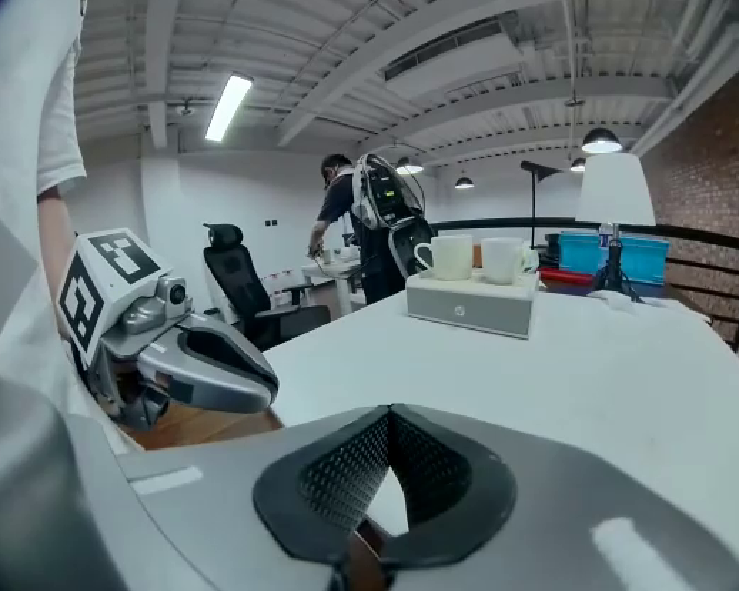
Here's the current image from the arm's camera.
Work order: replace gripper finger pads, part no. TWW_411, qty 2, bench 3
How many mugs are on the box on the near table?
Two
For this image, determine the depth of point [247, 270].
4.5 feet.
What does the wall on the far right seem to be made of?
Brick
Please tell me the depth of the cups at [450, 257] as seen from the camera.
1.3 feet.
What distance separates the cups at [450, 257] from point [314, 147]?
15.0 feet.
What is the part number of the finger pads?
TWW_411
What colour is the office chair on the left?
Black
